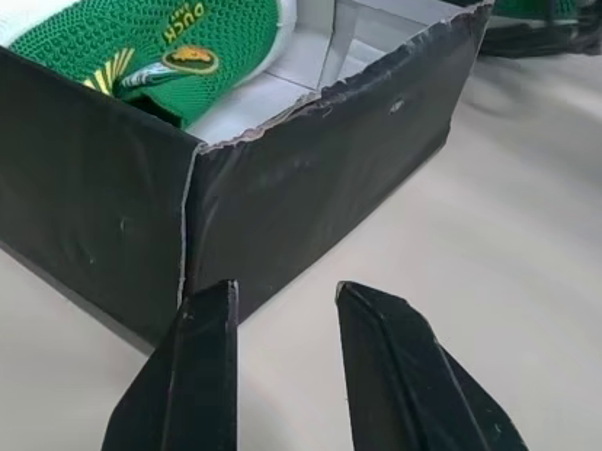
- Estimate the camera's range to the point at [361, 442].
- 8.3 centimeters.
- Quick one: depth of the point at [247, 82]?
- 28.7 centimeters.
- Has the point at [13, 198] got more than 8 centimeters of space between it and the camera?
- Yes.
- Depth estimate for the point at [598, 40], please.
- 31.7 centimeters.
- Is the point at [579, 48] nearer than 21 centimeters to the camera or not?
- No.
